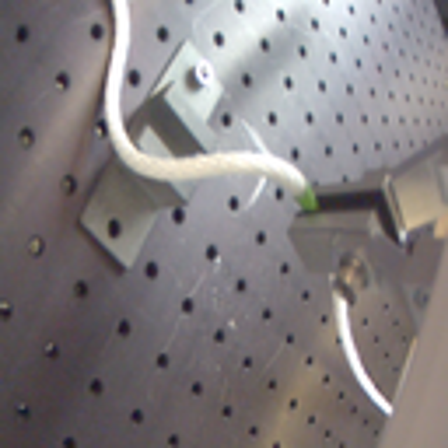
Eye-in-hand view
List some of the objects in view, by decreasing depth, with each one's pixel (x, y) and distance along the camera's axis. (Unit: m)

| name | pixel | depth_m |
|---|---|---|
| silver screw | [201, 71] | 0.184 |
| metal bracket | [120, 211] | 0.161 |

